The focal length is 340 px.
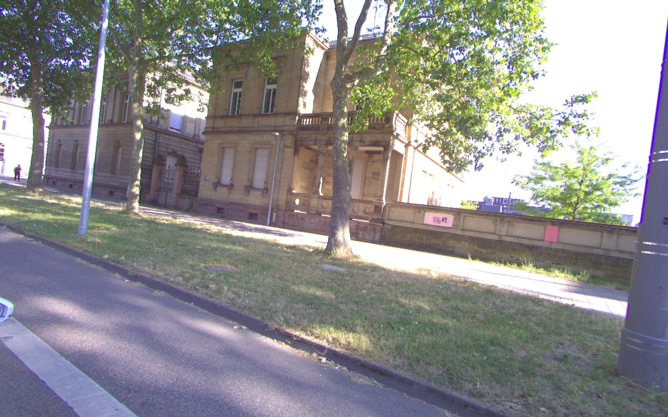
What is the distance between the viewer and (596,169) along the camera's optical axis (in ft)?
55.5

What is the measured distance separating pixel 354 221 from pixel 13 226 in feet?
36.3

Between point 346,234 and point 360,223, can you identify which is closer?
point 346,234

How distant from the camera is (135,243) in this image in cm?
804

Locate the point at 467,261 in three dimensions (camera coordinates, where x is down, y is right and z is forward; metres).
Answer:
(1.45, 4.59, 11.89)

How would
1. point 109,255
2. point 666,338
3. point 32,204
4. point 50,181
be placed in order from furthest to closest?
point 50,181
point 32,204
point 109,255
point 666,338

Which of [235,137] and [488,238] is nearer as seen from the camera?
[488,238]

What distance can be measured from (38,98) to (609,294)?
27333 mm

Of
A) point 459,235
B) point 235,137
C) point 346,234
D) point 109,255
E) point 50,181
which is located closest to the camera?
point 109,255

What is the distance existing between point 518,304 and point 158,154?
86.4 feet

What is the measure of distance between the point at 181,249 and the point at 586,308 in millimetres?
8620

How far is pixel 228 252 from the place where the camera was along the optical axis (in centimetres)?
825

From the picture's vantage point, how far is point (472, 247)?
12.6 m

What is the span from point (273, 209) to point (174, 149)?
1415cm

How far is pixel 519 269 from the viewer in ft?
36.8

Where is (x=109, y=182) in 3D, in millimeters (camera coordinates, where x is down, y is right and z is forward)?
(-2609, -17376, 26331)

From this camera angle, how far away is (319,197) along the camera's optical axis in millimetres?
16149

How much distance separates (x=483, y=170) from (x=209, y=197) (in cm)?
1517

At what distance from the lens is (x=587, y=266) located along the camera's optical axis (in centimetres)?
1087

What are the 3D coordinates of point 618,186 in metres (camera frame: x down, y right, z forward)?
(-1.43, 13.54, 16.43)

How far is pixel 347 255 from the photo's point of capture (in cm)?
892

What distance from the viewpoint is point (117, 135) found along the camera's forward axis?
2595 cm
